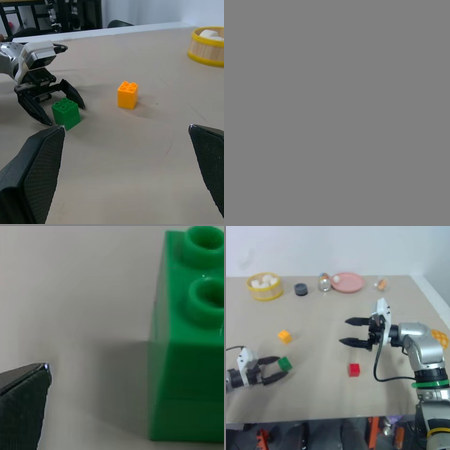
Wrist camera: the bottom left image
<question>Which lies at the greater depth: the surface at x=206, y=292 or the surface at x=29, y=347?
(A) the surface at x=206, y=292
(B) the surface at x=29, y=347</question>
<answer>(B) the surface at x=29, y=347</answer>
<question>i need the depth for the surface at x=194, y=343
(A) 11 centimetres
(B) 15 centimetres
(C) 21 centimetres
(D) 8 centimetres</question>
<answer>(D) 8 centimetres</answer>
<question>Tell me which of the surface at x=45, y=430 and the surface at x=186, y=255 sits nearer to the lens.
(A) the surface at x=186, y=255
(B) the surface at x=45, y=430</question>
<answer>(A) the surface at x=186, y=255</answer>
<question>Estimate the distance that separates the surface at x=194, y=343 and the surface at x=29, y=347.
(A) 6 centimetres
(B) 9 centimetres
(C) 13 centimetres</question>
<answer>(A) 6 centimetres</answer>
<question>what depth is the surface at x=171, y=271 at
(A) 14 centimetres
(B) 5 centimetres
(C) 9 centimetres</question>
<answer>(C) 9 centimetres</answer>
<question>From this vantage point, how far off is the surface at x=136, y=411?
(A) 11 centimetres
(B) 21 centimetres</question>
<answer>(A) 11 centimetres</answer>
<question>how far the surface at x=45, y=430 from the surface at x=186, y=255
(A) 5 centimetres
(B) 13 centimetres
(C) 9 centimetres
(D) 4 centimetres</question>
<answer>(A) 5 centimetres</answer>
